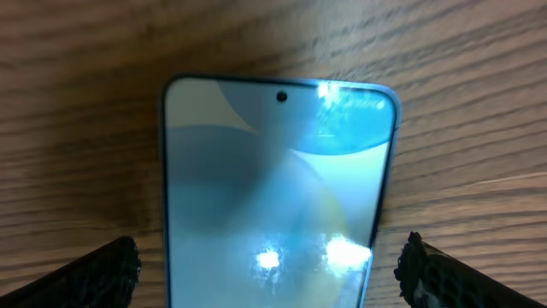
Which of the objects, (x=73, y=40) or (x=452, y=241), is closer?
(x=73, y=40)

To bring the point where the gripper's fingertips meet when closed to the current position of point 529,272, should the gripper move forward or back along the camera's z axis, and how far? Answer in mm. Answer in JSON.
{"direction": "forward", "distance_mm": 21}

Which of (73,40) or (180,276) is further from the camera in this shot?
(180,276)

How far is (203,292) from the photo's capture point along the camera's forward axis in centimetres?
11.2

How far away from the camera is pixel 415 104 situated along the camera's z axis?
0.315 feet

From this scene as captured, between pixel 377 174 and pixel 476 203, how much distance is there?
0.145 feet

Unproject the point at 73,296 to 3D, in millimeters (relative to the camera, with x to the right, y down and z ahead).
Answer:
(-49, 34, 66)

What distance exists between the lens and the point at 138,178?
0.101 m

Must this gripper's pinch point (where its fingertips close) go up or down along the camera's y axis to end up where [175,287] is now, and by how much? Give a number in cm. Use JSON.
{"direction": "down", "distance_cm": 2.0}

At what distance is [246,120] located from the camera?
0.093 meters

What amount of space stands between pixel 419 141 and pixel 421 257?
4.0 cm

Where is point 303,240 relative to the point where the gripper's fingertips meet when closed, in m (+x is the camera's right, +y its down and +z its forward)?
(0.012, -0.001, 0.010)

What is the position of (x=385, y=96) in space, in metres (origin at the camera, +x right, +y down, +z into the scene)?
(0.037, -0.020, 0.093)

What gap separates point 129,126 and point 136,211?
33 millimetres

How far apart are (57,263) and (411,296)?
13.5 centimetres

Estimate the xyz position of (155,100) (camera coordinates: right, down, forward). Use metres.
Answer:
(-0.040, -0.018, 0.094)

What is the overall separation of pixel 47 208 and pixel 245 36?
9.7 centimetres

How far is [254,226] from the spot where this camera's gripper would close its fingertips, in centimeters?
1.3

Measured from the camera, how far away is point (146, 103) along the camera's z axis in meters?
0.094

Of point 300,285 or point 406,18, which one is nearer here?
point 406,18

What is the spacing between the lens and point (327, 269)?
110mm

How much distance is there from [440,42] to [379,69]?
0.84 inches

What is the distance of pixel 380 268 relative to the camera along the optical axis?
114 millimetres

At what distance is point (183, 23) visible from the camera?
3.44 inches

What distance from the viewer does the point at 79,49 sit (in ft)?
0.292
